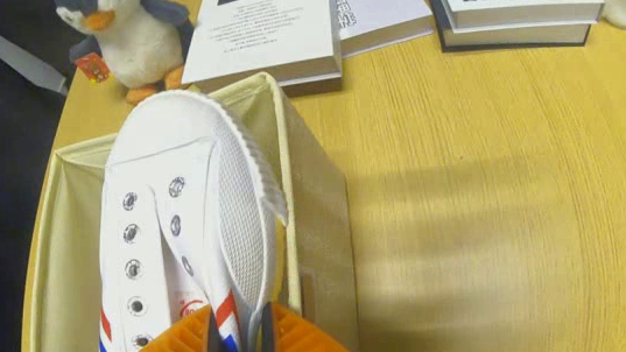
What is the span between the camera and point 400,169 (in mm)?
352

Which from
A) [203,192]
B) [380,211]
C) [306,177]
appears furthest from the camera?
[380,211]

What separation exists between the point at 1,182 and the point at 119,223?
898 millimetres

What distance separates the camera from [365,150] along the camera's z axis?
370 mm

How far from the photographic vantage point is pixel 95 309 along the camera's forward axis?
0.256m

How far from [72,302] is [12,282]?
77.6 cm

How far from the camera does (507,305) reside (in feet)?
0.907

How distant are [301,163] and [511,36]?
29.1 centimetres

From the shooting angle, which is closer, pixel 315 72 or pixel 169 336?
pixel 169 336

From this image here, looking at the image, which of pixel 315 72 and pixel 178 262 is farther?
pixel 315 72

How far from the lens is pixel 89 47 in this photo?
42.4 centimetres

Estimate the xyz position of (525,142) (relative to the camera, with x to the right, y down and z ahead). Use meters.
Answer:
(0.202, -0.032, 0.320)

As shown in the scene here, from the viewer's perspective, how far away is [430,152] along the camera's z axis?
0.348 metres

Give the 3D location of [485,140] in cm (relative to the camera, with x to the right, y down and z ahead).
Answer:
(16.4, -3.6, 33.4)

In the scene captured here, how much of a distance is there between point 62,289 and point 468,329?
32.7 centimetres

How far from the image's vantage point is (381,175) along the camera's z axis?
0.356 m

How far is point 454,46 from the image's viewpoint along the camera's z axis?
371 mm
